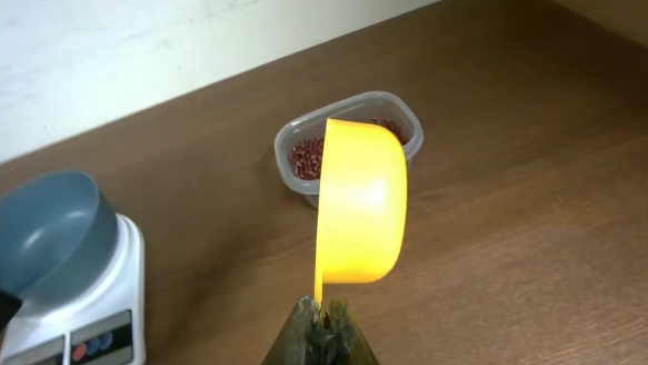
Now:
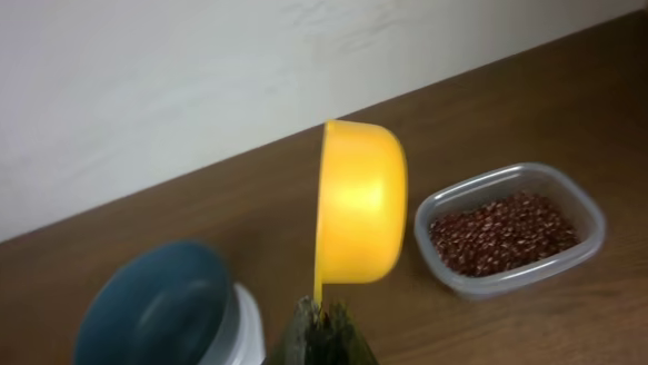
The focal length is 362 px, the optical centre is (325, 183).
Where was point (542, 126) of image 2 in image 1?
[411, 72]
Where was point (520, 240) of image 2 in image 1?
hidden
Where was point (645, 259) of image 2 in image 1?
[466, 170]
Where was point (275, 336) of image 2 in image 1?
[157, 257]
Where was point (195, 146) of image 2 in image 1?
[95, 100]
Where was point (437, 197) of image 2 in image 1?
[294, 124]
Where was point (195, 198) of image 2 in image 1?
[96, 150]
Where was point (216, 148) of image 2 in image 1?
[118, 103]
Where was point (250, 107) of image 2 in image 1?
[148, 60]
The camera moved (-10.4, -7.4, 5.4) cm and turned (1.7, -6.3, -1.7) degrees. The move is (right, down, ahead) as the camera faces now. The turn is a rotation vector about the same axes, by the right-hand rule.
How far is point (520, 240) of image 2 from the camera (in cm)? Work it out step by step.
Match in image 1: hidden, so can't triangulate
Depth: about 36.4 cm
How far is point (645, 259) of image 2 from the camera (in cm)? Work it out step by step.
Match in image 1: (466, 170)
Lens distortion: small
Without the rotation = (466, 170) rotated by (-1.7, 6.3, 1.7) degrees = (514, 185)
Disparity in x = 514 - 645 = -131 px
Pixels from centre = 514 - 325 = 189 px
Depth = (focal length * move right - pixels from centre * move ahead) / disparity = (362 * (-10.4) - 189 * 5.4) / (-131) = (-3764.8 - 1020.6) / (-131) = -4785.4 / (-131) = 36.5 cm
